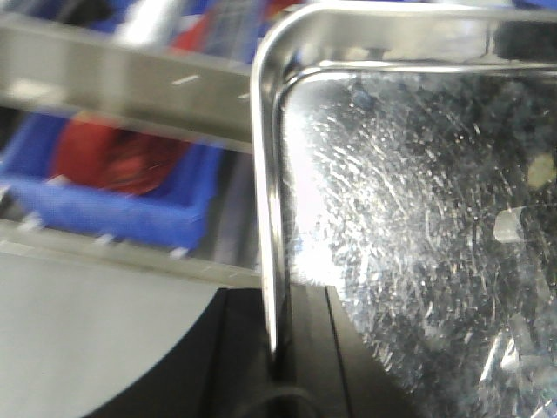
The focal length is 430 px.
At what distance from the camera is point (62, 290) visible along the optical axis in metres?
1.000

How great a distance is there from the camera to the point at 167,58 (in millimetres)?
336

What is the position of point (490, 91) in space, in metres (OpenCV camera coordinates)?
(0.104, -0.046, 0.205)

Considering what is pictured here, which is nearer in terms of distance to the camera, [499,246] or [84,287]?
[499,246]

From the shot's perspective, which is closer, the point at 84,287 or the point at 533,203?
the point at 533,203

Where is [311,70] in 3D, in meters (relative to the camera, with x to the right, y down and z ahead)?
(0.019, -0.053, 0.194)

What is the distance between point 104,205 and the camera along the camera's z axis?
2.613 feet

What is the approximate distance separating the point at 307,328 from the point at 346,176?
0.324 ft

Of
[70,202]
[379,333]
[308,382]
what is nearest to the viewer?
[308,382]

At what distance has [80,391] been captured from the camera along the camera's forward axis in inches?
36.79

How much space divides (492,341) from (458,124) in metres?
0.094

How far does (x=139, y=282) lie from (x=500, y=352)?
0.934 meters

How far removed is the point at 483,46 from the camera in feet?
0.645

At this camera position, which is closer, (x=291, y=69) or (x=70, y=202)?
(x=291, y=69)

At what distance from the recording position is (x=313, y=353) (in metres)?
0.083

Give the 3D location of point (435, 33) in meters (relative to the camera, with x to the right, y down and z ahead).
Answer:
(0.071, -0.067, 0.187)

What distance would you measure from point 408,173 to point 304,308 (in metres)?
0.108

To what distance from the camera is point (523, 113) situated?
204mm

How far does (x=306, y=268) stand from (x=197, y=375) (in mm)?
93

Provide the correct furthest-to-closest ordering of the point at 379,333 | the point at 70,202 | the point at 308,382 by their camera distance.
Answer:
the point at 70,202 → the point at 379,333 → the point at 308,382

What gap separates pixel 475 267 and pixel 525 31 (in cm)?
10.7

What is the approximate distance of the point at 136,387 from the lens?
0.225ft

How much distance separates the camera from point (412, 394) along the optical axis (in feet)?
0.527
